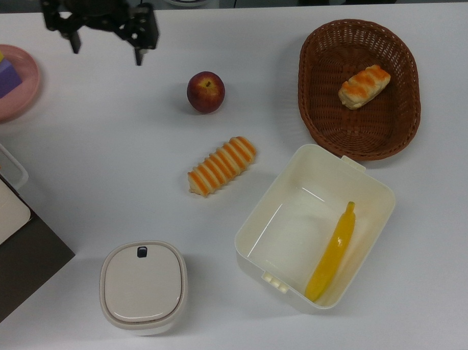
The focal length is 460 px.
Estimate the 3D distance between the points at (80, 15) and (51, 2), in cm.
4.1
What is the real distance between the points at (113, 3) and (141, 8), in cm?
4.4
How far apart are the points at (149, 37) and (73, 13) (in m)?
0.10
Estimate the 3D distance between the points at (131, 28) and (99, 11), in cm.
7.2
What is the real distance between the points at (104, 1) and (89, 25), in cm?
7.8
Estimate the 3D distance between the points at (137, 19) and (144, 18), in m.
0.02
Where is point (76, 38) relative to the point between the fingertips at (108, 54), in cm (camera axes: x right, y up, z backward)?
-4.1, 1.7, 1.7
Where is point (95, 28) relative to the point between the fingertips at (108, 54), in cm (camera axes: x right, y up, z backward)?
-0.1, 1.7, 6.3
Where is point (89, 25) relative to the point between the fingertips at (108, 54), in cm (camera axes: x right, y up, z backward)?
-0.9, 2.0, 6.6
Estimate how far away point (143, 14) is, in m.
0.57
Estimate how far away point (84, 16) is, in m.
0.57
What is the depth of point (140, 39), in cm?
61.9
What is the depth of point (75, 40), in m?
0.64
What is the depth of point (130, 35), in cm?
60.5
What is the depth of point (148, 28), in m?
0.58
